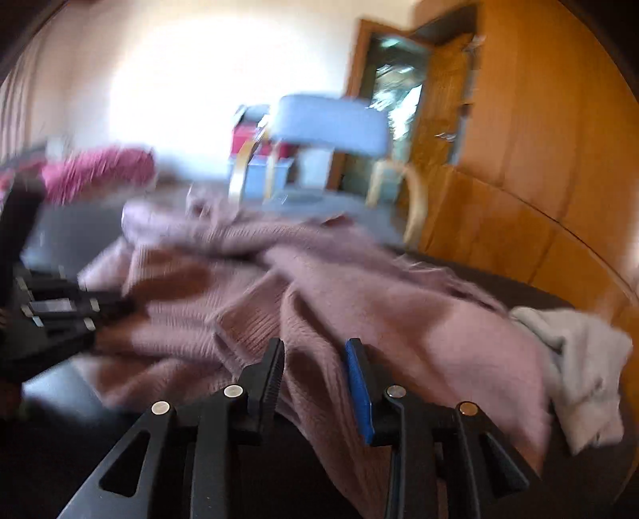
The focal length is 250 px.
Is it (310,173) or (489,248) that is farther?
(310,173)

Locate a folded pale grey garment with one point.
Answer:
[579,359]

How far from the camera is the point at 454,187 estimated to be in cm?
115.3

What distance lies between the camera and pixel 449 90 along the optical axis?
134.8 centimetres

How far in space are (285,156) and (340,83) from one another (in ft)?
3.13

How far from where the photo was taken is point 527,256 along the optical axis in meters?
0.66

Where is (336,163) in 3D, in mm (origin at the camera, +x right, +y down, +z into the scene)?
(211, -1187, 2312)

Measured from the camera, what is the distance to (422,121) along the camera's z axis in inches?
74.75

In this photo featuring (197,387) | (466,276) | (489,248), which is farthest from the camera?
(489,248)

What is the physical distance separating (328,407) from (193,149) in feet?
8.93

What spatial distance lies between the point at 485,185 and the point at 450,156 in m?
0.81

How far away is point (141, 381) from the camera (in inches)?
3.69

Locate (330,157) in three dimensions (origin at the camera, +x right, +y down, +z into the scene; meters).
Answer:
(0.140, -1.227, 2.265)

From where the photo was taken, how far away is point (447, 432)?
0.06m

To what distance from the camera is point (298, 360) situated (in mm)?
115

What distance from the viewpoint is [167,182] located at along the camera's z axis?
2218 millimetres

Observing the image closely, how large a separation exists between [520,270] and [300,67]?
7.715ft

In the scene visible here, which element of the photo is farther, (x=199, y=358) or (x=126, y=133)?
(x=126, y=133)
